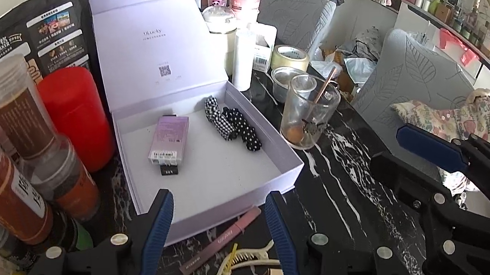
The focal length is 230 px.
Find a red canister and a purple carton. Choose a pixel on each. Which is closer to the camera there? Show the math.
Red canister: pixel (76, 118), depth ≈ 25.6 cm
Purple carton: pixel (168, 139), depth ≈ 33.7 cm
Compare the depths: 25.6 < 33.7
Answer: red canister
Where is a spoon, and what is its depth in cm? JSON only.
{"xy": [324, 85], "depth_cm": 34.1}
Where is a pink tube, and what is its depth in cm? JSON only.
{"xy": [222, 240], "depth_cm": 25.9}
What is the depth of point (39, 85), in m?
0.245
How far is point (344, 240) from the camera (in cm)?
26.5
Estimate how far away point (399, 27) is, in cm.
116.1
